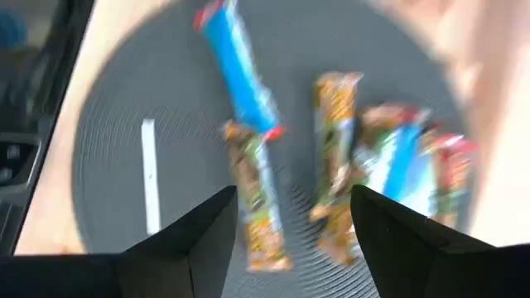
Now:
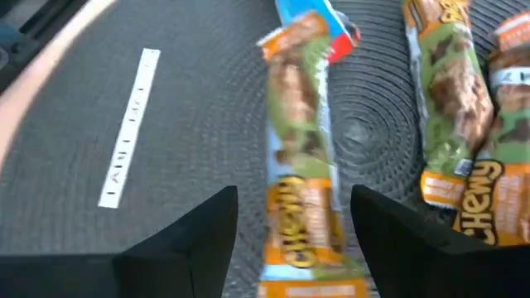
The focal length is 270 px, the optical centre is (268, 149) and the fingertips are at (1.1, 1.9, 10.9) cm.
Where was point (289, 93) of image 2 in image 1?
[244, 175]
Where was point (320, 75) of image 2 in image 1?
[259, 159]
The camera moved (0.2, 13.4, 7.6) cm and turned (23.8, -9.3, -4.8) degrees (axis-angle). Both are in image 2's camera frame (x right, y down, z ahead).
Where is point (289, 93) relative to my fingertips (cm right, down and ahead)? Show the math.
Same point in image 1: (244, 175)
Lens distortion: small
Without the rotation = (244, 175) rotated by (-23.8, 9.3, 4.8) degrees = (281, 300)
Shift in y = 300 - 93 = 207 px
Pixels from centre = 300 - 149 = 151 px
Depth = (focal length * move down - pixels from centre * move ahead) / shift = (270 * 13.4 - 151 * 7.6) / 207 = (3618 - 1147.6) / 207 = 2470.4 / 207 = 11.9 cm
Right of the camera = (x - centre x) * depth / focal length = (289 - 268) * 11.9 / 270 = 0.9 cm
Down from the camera = (y - centre y) * depth / focal length = (93 - 149) * 11.9 / 270 = -2.5 cm
From the fingertips = (right, down, depth) - fingertips = (0.9, -2.5, 11.9) - (1.1, 1.9, 10.9) = (-0.2, -4.4, 1.0) cm
If I closed now, would that point be between the fingertips? no
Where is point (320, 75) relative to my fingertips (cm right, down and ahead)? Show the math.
Same point in image 1: (259, 159)
Lens distortion: small
Without the rotation = (259, 159) rotated by (-23.8, 9.3, 4.8) degrees = (299, 282)
Shift in y = 282 - 75 = 207 px
Pixels from centre = 282 - 149 = 133 px
Depth = (focal length * move down - pixels from centre * move ahead) / shift = (270 * 13.4 - 133 * 7.6) / 207 = (3618 - 1010.8) / 207 = 2607.2 / 207 = 12.6 cm
Right of the camera = (x - centre x) * depth / focal length = (320 - 268) * 12.6 / 270 = 2.4 cm
Down from the camera = (y - centre y) * depth / focal length = (75 - 149) * 12.6 / 270 = -3.5 cm
From the fingertips = (right, down, depth) - fingertips = (2.4, -3.5, 12.6) - (1.1, 1.9, 10.9) = (1.3, -5.4, 1.7) cm
If I closed now, would that point be between the fingertips? no
